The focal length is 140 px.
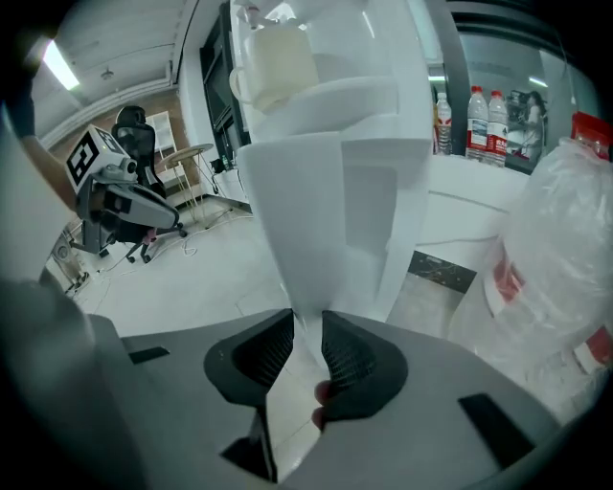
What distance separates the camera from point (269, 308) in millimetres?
411

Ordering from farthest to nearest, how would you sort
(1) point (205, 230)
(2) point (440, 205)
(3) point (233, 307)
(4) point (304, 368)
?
(1) point (205, 230) > (3) point (233, 307) > (2) point (440, 205) > (4) point (304, 368)

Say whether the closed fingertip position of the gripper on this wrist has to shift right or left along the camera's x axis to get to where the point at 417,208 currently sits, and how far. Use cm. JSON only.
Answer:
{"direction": "right", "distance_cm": 14.4}

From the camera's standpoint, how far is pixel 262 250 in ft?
2.282

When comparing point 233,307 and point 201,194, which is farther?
point 201,194

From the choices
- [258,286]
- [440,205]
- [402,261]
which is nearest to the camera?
[402,261]

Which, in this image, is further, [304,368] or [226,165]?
[226,165]

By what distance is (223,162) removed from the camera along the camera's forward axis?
1776 millimetres

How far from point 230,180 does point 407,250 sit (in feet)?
4.884

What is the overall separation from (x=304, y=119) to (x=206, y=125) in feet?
8.408

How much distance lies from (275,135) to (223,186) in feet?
5.359

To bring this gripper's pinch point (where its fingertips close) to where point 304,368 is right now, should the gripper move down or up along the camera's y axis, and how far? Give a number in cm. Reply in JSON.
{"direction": "down", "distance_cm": 23.4}

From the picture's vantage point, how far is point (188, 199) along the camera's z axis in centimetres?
244.9

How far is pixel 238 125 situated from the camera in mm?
1174

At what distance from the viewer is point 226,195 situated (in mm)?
1525

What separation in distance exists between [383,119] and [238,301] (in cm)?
55.8

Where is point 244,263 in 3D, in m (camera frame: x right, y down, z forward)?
(-0.285, 0.110, 0.623)

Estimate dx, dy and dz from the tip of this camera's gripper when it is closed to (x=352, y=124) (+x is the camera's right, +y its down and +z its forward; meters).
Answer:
(0.053, -0.170, 0.015)

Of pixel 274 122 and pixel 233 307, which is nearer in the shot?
pixel 274 122

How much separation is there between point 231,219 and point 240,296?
90.5 centimetres

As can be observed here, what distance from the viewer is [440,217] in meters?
0.310

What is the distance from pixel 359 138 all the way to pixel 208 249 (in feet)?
3.057

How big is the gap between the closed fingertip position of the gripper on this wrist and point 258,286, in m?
0.441

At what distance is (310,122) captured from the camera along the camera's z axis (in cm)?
13.9

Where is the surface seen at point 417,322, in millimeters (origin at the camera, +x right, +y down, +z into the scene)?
(289, 222, 299)

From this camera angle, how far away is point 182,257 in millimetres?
725

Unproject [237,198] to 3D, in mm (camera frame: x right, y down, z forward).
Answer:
(-685, -397, 1302)
